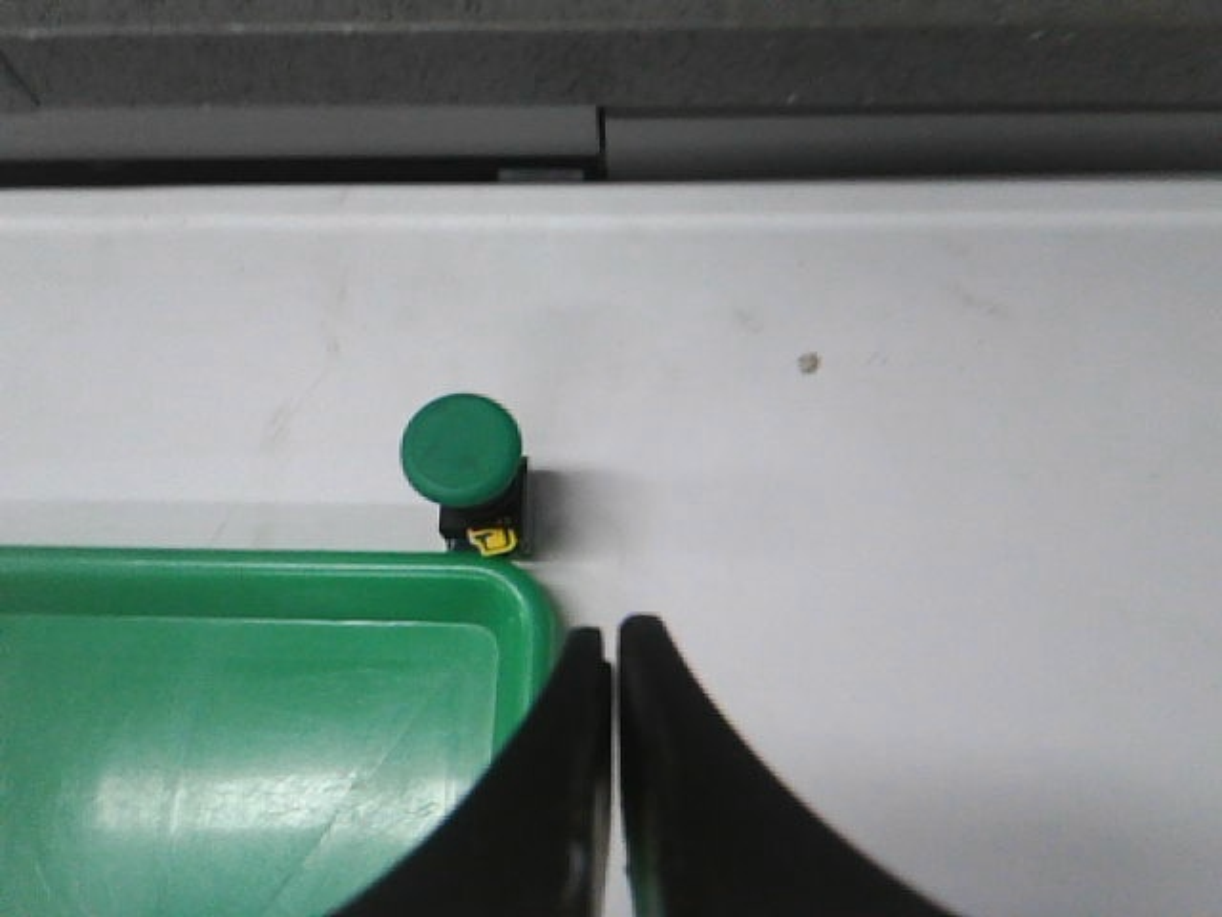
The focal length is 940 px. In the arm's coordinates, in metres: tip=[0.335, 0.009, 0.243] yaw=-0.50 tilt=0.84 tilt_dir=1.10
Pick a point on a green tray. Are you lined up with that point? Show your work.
Green tray: pixel (235, 730)
Spot straight below the gripper: (654, 841)
Error right in the image ≈ -0.146 m
Error up in the image ≈ 0.038 m
Image right, in the arm's axes = (cos(yaw), sin(yaw)) = (cos(-0.50), sin(-0.50)) = (0.878, -0.479)
Image up, in the arm's axes = (-sin(yaw), cos(yaw)) = (0.479, 0.878)
Move = error right * image right + error up * image up = -0.146 * (0.878, -0.479) + 0.038 * (0.479, 0.878) = (-0.110, 0.103) m
New position = tip + move = (0.335, 0.009) + (-0.110, 0.103) = (0.225, 0.112) m
Length of the move = sqrt((-0.110)^2 + 0.103^2) = 0.151 m
Lined up (within 0.02 m)? 0.151 >= 0.02, so no
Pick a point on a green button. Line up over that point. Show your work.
Green button: pixel (461, 453)
Spot straight below the gripper: (654, 841)
Error right in the image ≈ -0.055 m
Error up in the image ≈ 0.105 m
Image right, in the arm's axes = (cos(yaw), sin(yaw)) = (cos(-0.50), sin(-0.50)) = (0.878, -0.479)
Image up, in the arm's axes = (-sin(yaw), cos(yaw)) = (0.479, 0.878)
Move = error right * image right + error up * image up = -0.055 * (0.878, -0.479) + 0.105 * (0.479, 0.878) = (0.002, 0.119) m
New position = tip + move = (0.335, 0.009) + (0.002, 0.119) = (0.337, 0.128) m
Length of the move = sqrt(0.002^2 + 0.119^2) = 0.119 m
Lined up already (within 0.02 m)? 0.119 >= 0.02, so no
